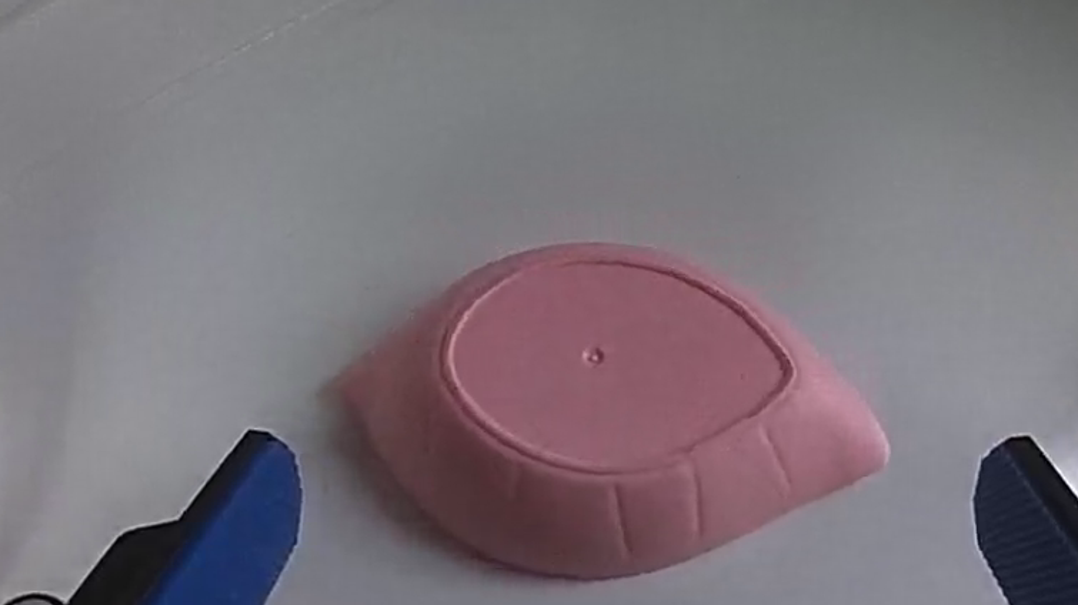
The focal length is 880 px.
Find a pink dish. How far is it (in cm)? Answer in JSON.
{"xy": [613, 408], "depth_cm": 13.5}
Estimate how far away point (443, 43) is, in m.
0.209
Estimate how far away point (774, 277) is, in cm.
17.9
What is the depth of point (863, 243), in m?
0.186
